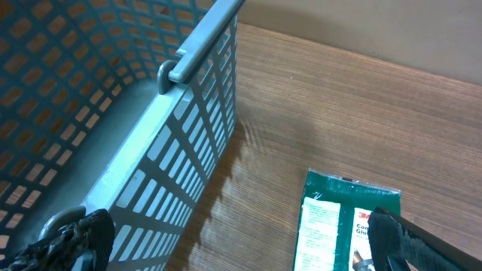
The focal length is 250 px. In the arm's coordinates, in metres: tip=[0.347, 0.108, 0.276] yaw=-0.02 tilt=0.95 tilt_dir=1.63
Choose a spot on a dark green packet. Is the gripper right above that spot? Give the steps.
Dark green packet: at (340, 199)
Going straight down, the gripper lands at: (260, 254)
Offset right in the picture: about 0.123 m
Offset up in the picture: about 0.074 m
Picture right, in the arm's axes = (cos(yaw), sin(yaw)) = (cos(-0.02), sin(-0.02)) = (1.000, -0.020)
Picture up, in the arm's axes = (-sin(yaw), cos(yaw)) = (0.020, 1.000)
Move = offset right * picture right + offset up * picture up = 0.123 * (1.000, -0.020) + 0.074 * (0.020, 1.000) = (0.124, 0.072) m
New position = tip + move = (0.347, 0.108) + (0.124, 0.072) = (0.471, 0.180) m
Length of the move = sqrt(0.124^2 + 0.072^2) = 0.143 m
Lined up (within 0.02 m)? 0.143 >= 0.02, so no
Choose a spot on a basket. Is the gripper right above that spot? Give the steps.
Basket: at (117, 70)
Going straight down, the gripper lands at: (260, 254)
Offset right in the picture: about -0.242 m
Offset up in the picture: about 0.287 m
Picture right, in the arm's axes = (cos(yaw), sin(yaw)) = (cos(-0.02), sin(-0.02)) = (1.000, -0.020)
Picture up, in the arm's axes = (-sin(yaw), cos(yaw)) = (0.020, 1.000)
Move = offset right * picture right + offset up * picture up = -0.242 * (1.000, -0.020) + 0.287 * (0.020, 1.000) = (-0.236, 0.292) m
New position = tip + move = (0.347, 0.108) + (-0.236, 0.292) = (0.111, 0.400) m
Length of the move = sqrt((-0.236)^2 + 0.292^2) = 0.375 m
Lined up (within 0.02 m)? 0.375 >= 0.02, so no
